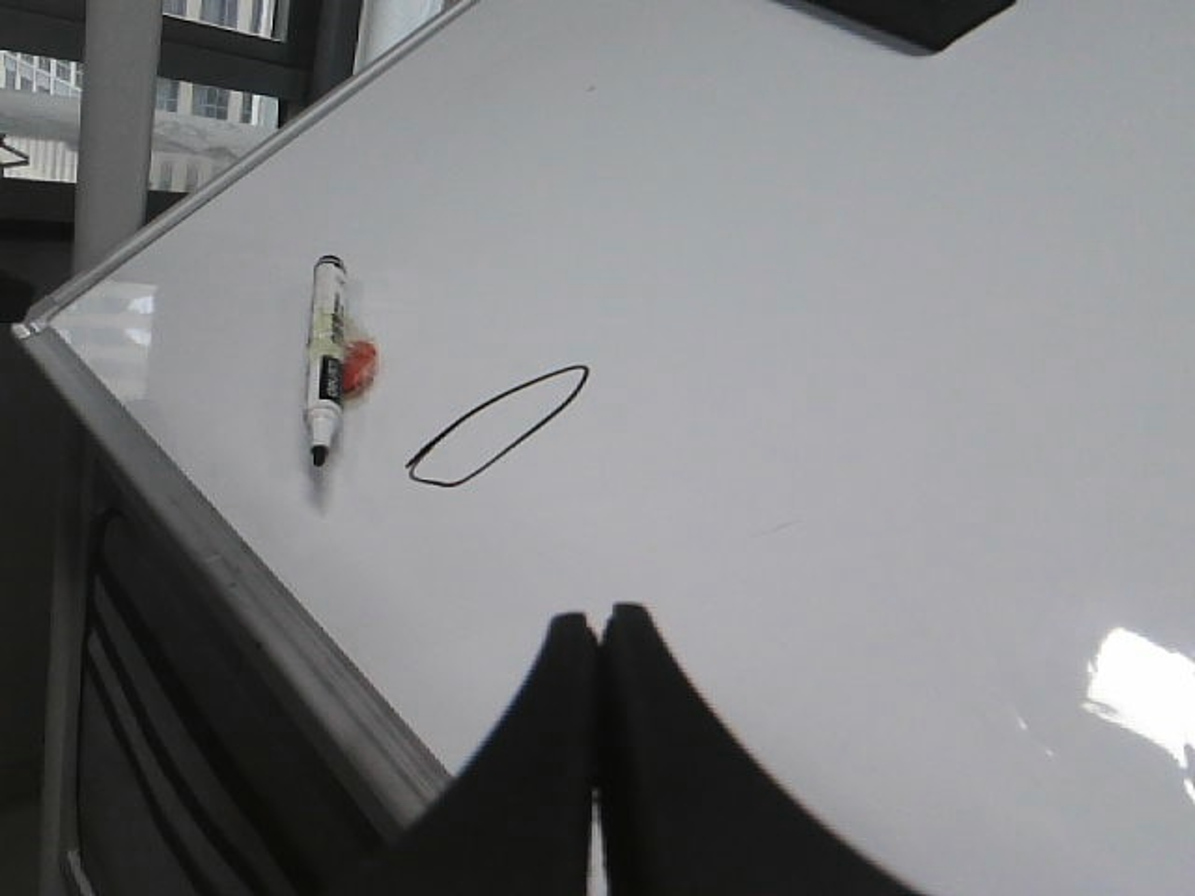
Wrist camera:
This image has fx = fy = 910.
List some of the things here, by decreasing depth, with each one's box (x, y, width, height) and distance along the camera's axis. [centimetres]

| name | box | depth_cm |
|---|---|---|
| red round object | [344, 340, 33, 56] | 41.5 |
| white marker | [304, 256, 41, 211] | 40.6 |

